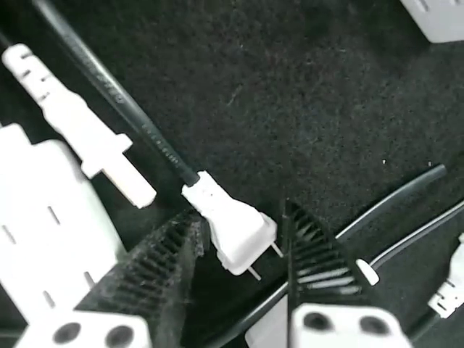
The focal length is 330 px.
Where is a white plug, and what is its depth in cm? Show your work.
Position in the image: (243, 232)
Edge pixels: (191, 186), (259, 255)
Size in the image = sqrt((259 - 191)^2 + (255 - 186)^2) = 97 px
Physical size: about 3.5 cm
Depth = focal length * physical size / size in the image = 330 * 3.5 / 97 = 11.9 cm
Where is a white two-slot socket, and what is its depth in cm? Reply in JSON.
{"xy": [60, 242], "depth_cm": 9.8}
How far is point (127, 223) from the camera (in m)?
0.114
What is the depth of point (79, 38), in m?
0.093
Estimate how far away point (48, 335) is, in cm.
7.2
